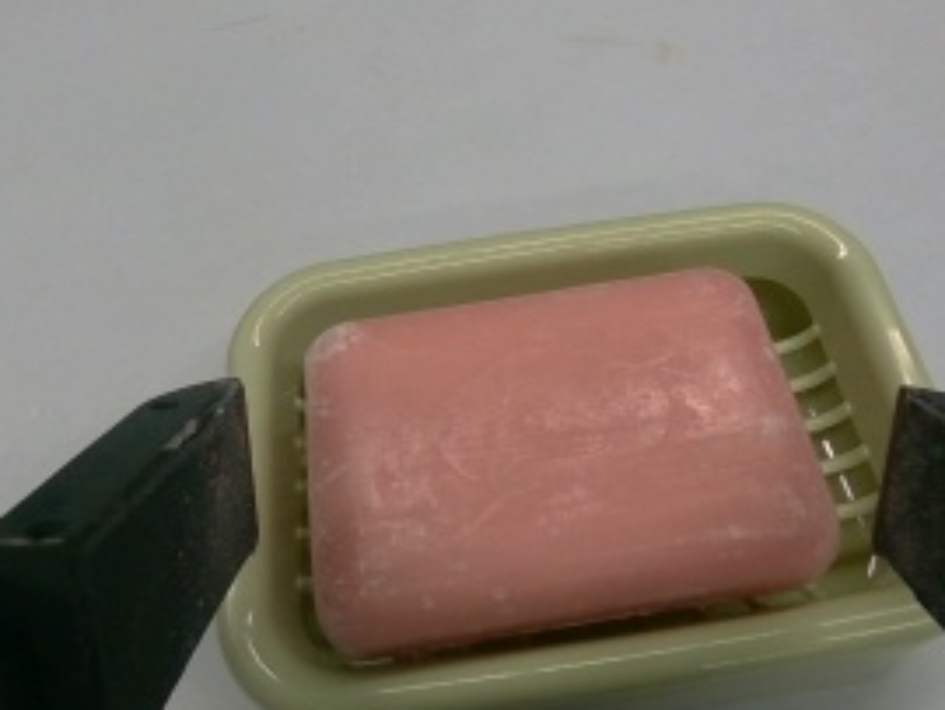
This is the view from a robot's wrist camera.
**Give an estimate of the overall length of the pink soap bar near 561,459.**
7.6 cm

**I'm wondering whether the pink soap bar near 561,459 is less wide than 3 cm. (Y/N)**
N

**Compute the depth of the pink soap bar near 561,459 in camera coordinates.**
11.2 cm

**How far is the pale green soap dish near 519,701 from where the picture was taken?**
11.0 cm

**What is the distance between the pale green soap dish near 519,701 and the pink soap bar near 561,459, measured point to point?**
3.6 cm

